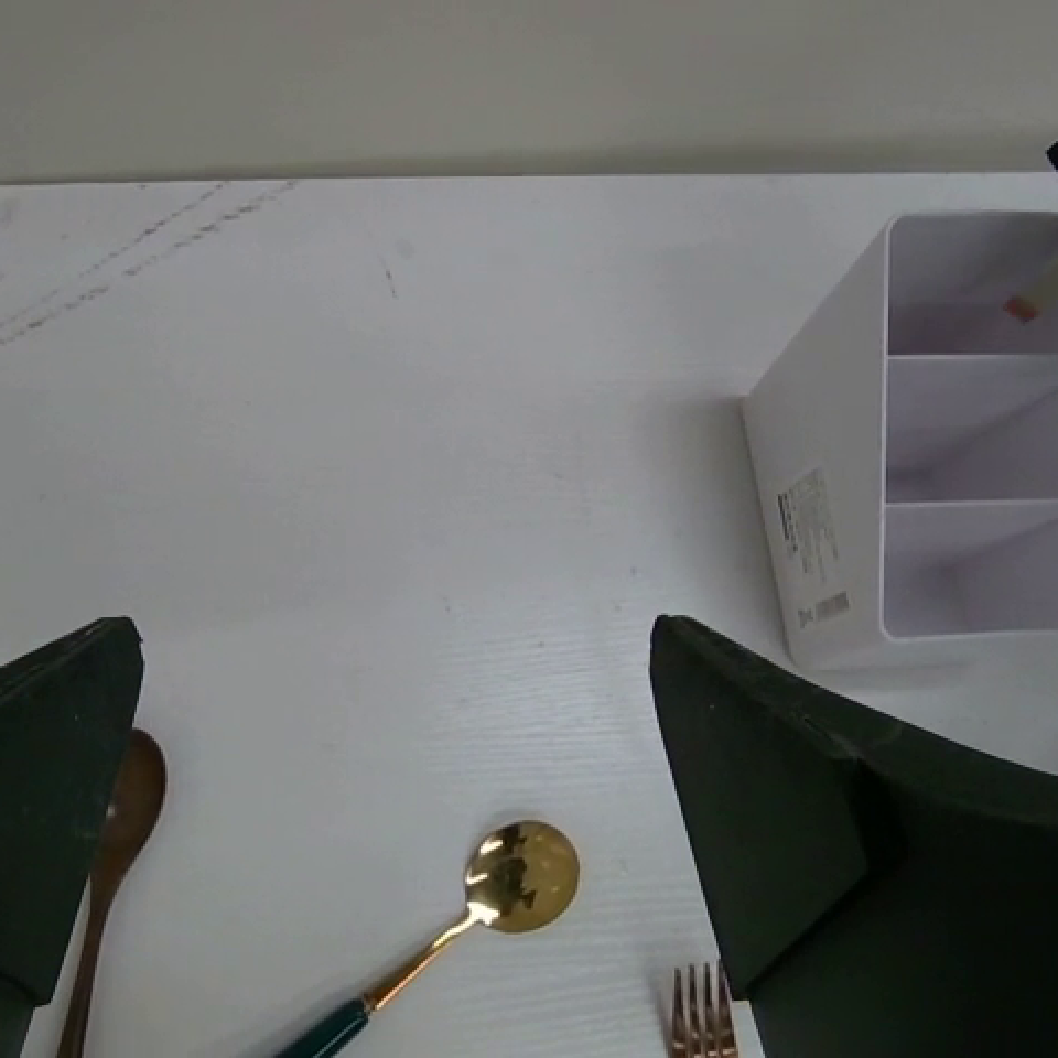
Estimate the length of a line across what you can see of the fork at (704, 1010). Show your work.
Actual span ≈ 2.2 cm
Endpoints: (673, 1010), (728, 1010)
Span in the image = 728 - 673 = 55 px
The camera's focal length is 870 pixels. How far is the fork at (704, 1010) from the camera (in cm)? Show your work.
Distance from the camera = focal length * actual span / span in the image = 870 * 2.2 / 55 = 34.8 cm
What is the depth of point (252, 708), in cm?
36.7
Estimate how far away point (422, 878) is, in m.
0.350
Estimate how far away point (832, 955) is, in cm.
8.5
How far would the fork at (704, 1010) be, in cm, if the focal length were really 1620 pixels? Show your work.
Distance from the camera = focal length * actual span / span in the image = 1620 * 2.2 / 55 = 64.8 cm
